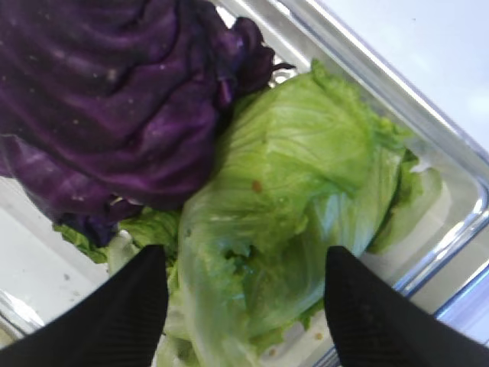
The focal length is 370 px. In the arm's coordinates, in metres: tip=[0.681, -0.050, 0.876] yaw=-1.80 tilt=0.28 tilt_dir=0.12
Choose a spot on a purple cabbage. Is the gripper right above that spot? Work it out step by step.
Purple cabbage: pixel (118, 88)
Spot straight below the gripper: (250, 256)
Error right in the picture ≈ -0.037 m
Error up in the picture ≈ 0.058 m
Picture right, in the arm's axes = (cos(yaw), sin(yaw)) = (cos(-1.80), sin(-1.80)) = (-0.227, -0.974)
Picture up, in the arm's axes = (-sin(yaw), cos(yaw)) = (0.974, -0.227)
Move = error right × picture right + error up × picture up = -0.037 × (-0.227, -0.974) + 0.058 × (0.974, -0.227) = (0.065, 0.023) m
New position = tip + move = (0.681, -0.050) + (0.065, 0.023) = (0.746, -0.027) m
Distance to move = √(0.065² + 0.023²) = 0.069 m
Lined up (within 0.02 m)? 0.069 ≥ 0.02, so no
